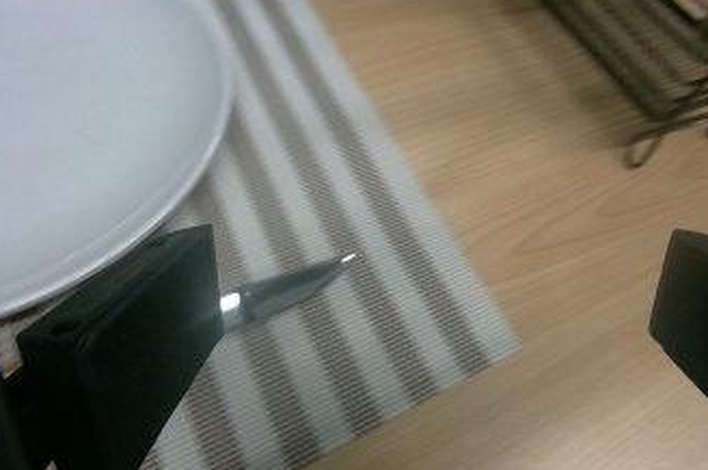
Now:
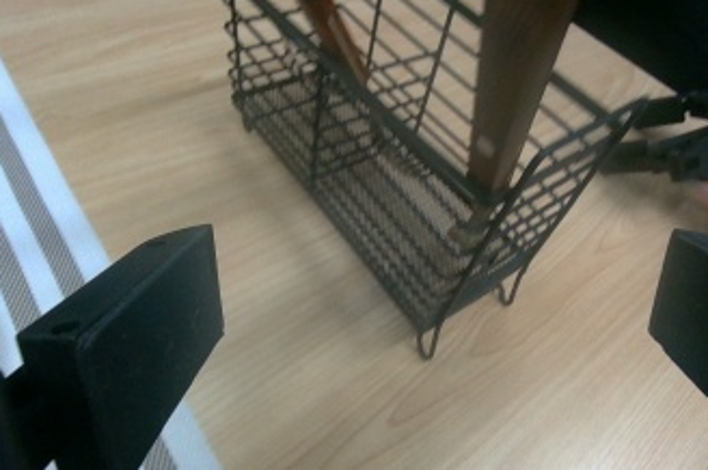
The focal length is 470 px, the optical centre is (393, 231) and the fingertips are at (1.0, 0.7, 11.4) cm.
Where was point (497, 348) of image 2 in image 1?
[706, 175]
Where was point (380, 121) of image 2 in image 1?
out of view
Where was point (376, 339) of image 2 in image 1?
[582, 142]
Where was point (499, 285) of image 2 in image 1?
out of view
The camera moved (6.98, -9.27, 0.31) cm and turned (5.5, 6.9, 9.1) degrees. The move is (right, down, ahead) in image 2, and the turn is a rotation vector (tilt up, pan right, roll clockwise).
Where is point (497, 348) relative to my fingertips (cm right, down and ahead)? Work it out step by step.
Match in image 1: (706, 175)
Lens distortion: small
Corrected for the turn = (706, 175) rotated by (-5.5, -6.9, -9.1) degrees = (619, 182)
Parallax in y = 182 - 348 = -166 px
Pixels from centre = 182 - 231 = -49 px
Depth = (focal length * move down - pixels from centre * move ahead) / parallax = (470 * (-9.27) - (-49) * 0.31) / (-166) = (-4356.9 - (-15.19)) / (-166) = -4341.71 / (-166) = 26.2 cm
Right of the camera = (x - centre x) * depth / focal length = (497 - 393) * 26.2 / 470 = 5.8 cm
Down from the camera = (y - centre y) * depth / focal length = (348 - 231) * 26.2 / 470 = 6.5 cm
Offset = (right, down, depth) - fingertips = (5.8, 6.5, 26.2) - (1.0, 0.7, 11.4) = (4.8, 5.8, 14.8) cm
Is that point where the fingertips would close? no
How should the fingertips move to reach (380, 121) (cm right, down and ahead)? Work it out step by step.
Match in image 1: out of view, so can't triangulate
Depth by eye: about 17.4 cm
Right of the camera = (x - centre x) * depth / focal length = (380 - 393) * 17.4 / 470 = -0.5 cm
Down from the camera = (y - centre y) * depth / focal length = (121 - 231) * 17.4 / 470 = -4.1 cm
Offset = (right, down, depth) - fingertips = (-0.5, -4.1, 17.4) - (1.0, 0.7, 11.4) = (-1.5, -4.8, 6.0) cm
Is that point where the fingertips would close? no
